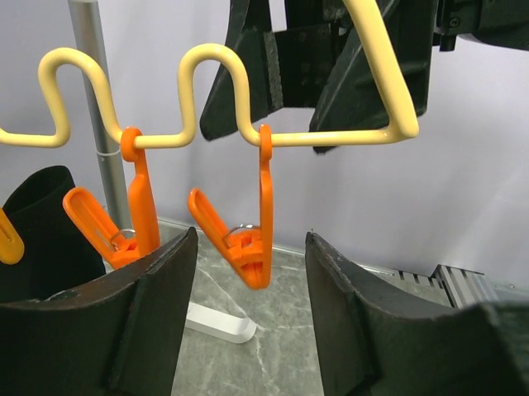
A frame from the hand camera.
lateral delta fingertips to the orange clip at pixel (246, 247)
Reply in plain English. Should be 1 millimeter left.
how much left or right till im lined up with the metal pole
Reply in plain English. That's 137 millimeters left.
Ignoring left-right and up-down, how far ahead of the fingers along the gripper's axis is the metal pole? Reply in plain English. About 189 millimeters, forward only.
